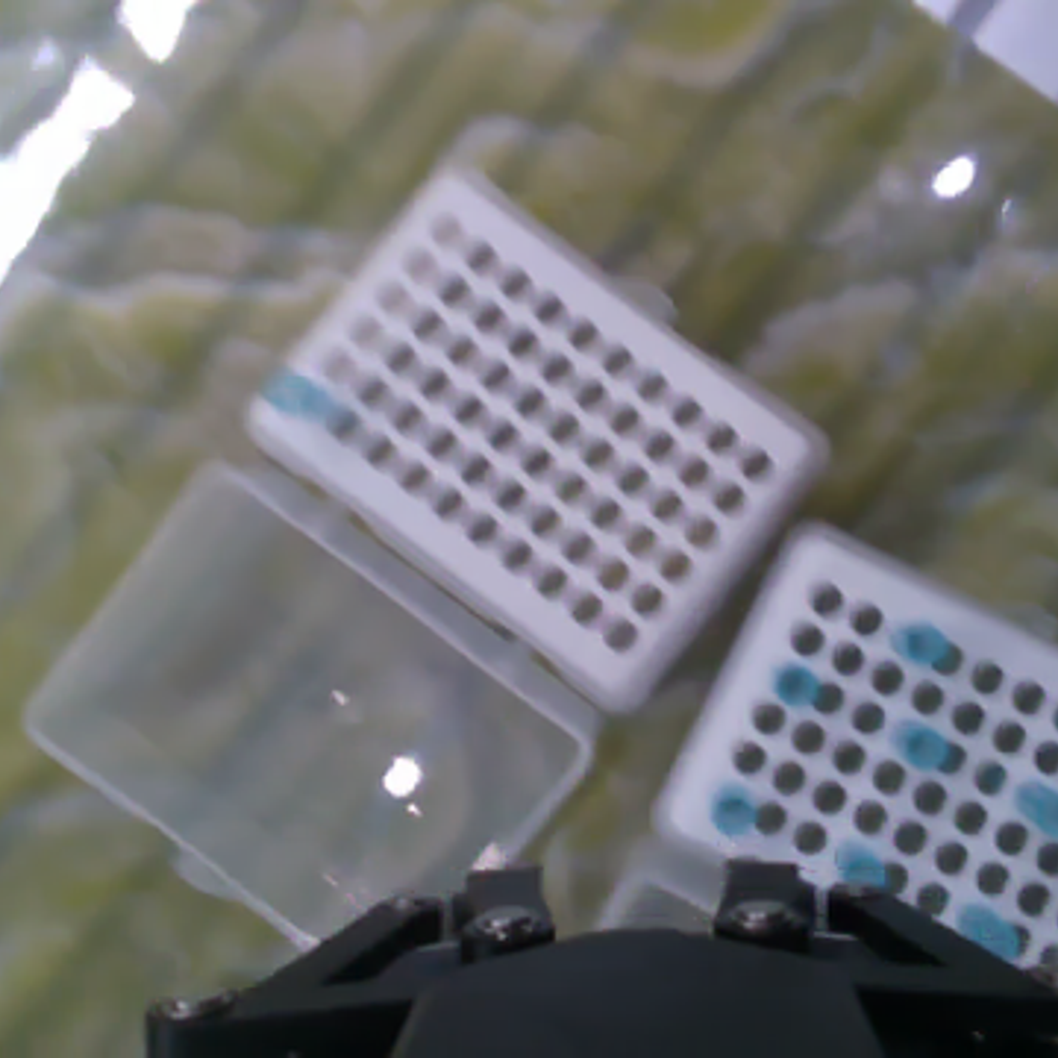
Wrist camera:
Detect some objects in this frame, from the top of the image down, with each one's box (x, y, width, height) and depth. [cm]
blue tube cap: [262, 370, 91, 59]; 31.6 cm
clear plastic lid: [26, 464, 571, 479]; 36.7 cm
blue tube cap: [893, 623, 62, 44]; 31.1 cm
blue tube cap: [773, 664, 47, 44]; 30.9 cm
blue tube cap: [893, 720, 62, 50]; 30.8 cm
blue tube cap: [711, 785, 47, 53]; 30.6 cm
clear plastic lid: [600, 838, 123, 97]; 36.3 cm
blue tube cap: [835, 843, 53, 45]; 30.6 cm
blue tube cap: [958, 905, 62, 56]; 30.3 cm

